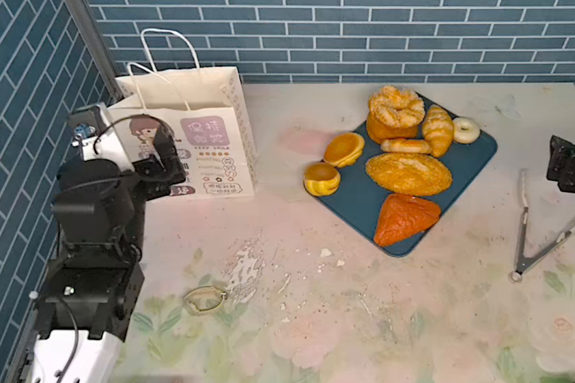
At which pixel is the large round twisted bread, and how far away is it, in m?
(388, 104), 1.120 m
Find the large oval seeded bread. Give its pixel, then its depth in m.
(388, 173), 1.019 m
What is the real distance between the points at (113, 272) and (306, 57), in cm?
80.7
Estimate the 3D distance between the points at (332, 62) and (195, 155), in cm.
45.4
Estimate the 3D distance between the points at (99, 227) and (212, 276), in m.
0.472
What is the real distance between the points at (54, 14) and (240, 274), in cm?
65.1
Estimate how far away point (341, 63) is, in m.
1.242
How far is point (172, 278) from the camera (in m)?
0.928
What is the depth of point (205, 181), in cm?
99.4
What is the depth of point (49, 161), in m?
0.997
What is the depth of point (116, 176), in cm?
50.7
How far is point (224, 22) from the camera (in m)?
1.132
